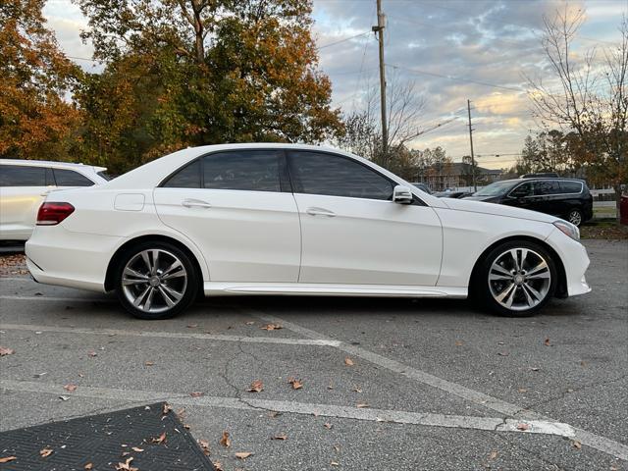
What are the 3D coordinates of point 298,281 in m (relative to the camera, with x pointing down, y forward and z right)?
(0.43, 4.74, -0.14)

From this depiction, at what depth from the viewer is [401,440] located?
260 centimetres

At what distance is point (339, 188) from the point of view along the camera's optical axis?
482 cm

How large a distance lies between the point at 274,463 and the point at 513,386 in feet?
5.75

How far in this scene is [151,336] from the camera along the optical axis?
14.0 ft

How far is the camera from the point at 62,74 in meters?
16.1

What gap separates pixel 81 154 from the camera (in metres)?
21.7

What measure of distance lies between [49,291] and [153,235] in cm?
235

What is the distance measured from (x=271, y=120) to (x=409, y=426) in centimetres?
1973

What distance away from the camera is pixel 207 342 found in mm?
4121

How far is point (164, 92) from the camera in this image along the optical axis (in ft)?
66.7

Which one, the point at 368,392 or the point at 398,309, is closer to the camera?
the point at 368,392

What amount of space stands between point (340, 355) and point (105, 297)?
3161 mm

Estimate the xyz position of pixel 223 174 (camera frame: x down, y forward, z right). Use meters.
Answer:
(-0.59, 4.80, -0.87)

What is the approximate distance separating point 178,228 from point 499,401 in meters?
3.05

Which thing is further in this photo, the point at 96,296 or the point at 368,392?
the point at 96,296

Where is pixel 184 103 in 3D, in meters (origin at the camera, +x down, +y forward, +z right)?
(-5.25, 19.95, -5.14)

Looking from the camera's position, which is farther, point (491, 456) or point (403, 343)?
point (403, 343)

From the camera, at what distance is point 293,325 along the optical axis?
15.2 ft

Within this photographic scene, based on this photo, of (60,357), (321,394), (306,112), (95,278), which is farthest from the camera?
(306,112)

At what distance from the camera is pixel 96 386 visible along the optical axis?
3.25 metres

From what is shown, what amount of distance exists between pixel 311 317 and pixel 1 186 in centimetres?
689

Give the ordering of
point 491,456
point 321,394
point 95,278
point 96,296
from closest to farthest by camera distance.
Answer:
point 491,456 < point 321,394 < point 95,278 < point 96,296
